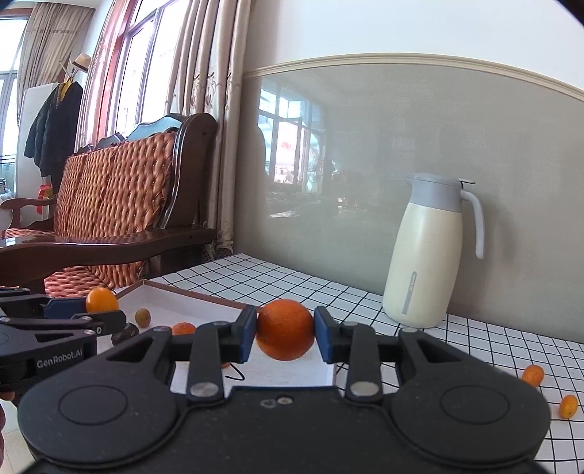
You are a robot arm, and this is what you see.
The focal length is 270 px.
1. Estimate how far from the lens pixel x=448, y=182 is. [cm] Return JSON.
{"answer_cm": 38.6}
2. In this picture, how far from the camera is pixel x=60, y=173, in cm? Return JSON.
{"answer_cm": 156.8}
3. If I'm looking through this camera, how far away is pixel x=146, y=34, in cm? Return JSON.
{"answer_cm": 128.8}
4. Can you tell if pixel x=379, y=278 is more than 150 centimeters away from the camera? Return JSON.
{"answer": false}
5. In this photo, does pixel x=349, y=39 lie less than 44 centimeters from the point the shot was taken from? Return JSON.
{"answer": false}
